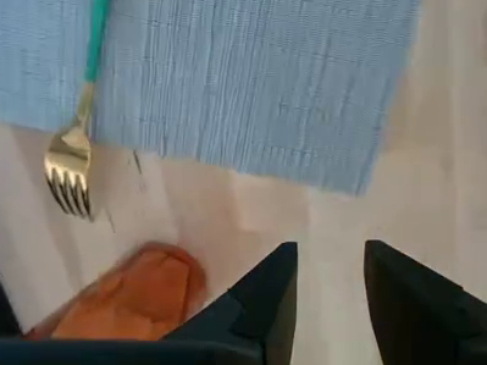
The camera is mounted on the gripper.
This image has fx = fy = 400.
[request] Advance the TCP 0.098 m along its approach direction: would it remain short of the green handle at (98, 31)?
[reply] yes
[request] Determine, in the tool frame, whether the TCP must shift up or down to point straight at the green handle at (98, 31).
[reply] up
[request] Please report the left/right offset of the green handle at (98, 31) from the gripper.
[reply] left 4.7 in
